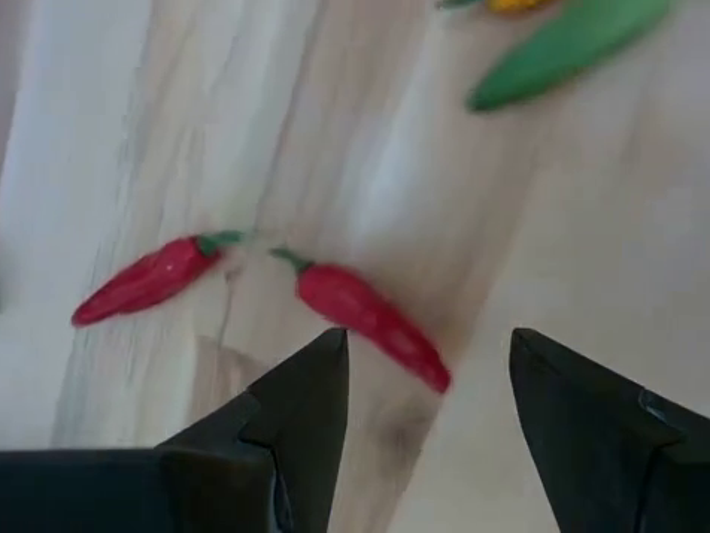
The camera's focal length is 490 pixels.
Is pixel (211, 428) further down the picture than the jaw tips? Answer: Yes.
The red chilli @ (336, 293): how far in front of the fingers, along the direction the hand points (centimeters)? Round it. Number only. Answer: 3
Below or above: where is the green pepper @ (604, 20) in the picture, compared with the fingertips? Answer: Above.
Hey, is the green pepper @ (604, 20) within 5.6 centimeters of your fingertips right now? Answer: No.
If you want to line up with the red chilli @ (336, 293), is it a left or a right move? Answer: left
